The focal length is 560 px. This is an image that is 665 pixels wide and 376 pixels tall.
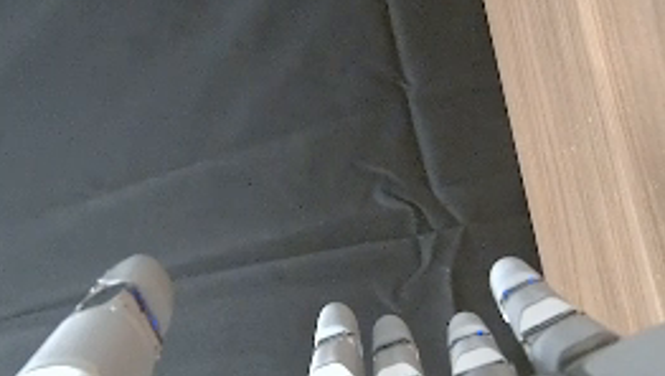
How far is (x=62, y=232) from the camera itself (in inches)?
19.04

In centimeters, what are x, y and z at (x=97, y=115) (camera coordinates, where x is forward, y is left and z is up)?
(52.8, 21.6, 5.7)

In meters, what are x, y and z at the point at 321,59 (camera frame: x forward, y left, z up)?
(0.515, 0.011, 0.098)

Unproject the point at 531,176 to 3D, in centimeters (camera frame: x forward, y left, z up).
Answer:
(43.0, -14.8, 0.5)

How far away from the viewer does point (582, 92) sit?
1.059 ft

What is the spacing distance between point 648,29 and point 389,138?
241mm

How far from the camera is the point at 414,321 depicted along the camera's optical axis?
0.41 metres

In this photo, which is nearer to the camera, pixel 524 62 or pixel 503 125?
pixel 524 62

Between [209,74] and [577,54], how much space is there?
1.039 feet

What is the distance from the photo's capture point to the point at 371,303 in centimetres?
42.0

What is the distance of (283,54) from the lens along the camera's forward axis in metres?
0.52

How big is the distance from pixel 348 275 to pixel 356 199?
5.8cm

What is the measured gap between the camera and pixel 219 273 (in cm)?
44.6

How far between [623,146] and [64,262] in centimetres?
42.0

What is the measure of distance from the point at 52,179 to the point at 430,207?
33.4 centimetres

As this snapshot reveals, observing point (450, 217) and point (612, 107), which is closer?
point (612, 107)

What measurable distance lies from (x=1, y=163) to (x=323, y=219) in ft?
1.02

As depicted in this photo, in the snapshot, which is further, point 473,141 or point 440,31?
point 440,31

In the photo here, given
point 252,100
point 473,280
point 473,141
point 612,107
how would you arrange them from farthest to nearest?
point 252,100 > point 473,141 > point 473,280 > point 612,107

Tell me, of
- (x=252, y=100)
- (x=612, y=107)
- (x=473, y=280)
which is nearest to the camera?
(x=612, y=107)

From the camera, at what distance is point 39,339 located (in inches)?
17.53

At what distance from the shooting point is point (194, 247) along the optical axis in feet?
1.50

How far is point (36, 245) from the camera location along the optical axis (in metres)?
0.48
